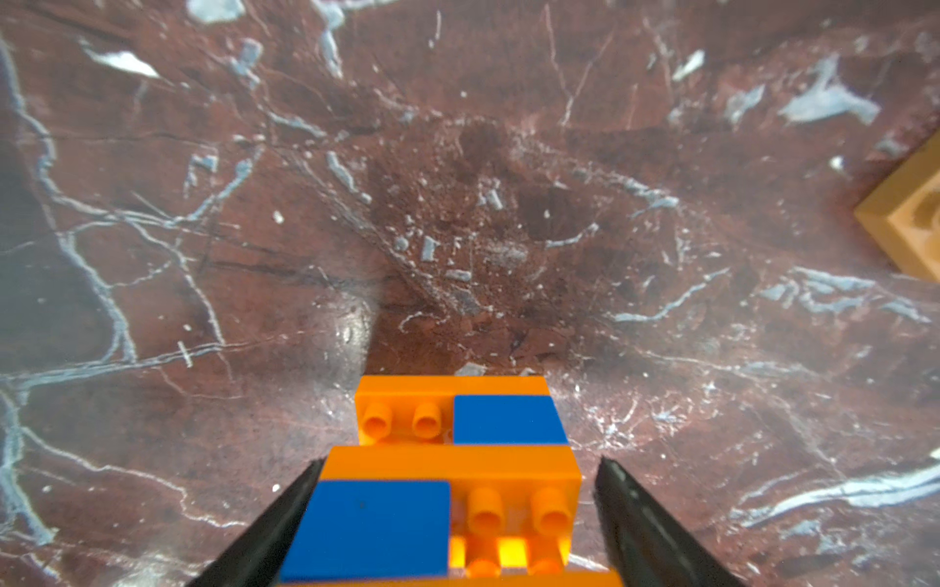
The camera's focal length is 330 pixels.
What lateral offset separates the blue square at pixel x=373, y=530 from the gripper's fingertips?
=> Left: 0.018 meters.
How far do I need to slide sideways to line up with the lego at pixel x=491, y=418?
=> Right: 0.008 meters.
